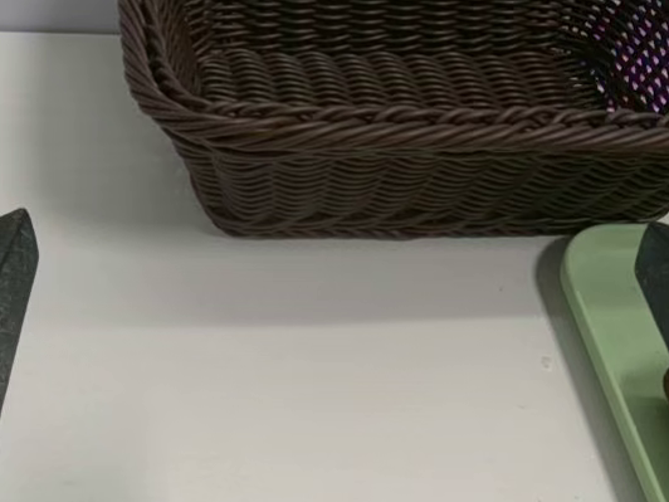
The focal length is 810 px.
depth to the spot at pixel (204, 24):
44 cm.
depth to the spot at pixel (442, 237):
40 cm.
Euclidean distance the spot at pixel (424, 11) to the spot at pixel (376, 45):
3 cm.
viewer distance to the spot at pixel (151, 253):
36 cm.
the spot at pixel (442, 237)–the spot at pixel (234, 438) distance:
15 cm.
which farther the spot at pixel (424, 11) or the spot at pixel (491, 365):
The spot at pixel (424, 11).
